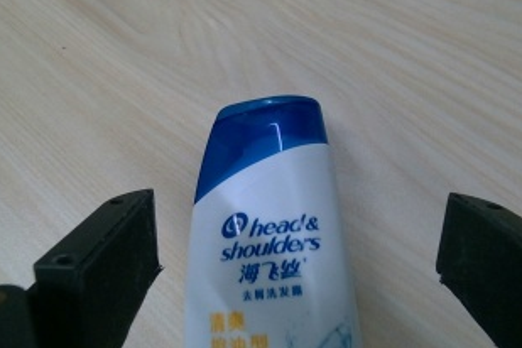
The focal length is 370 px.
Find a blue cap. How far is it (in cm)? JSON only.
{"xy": [262, 127], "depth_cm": 13.2}
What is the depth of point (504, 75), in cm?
16.7
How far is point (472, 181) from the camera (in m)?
0.15
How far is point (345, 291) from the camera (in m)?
0.12
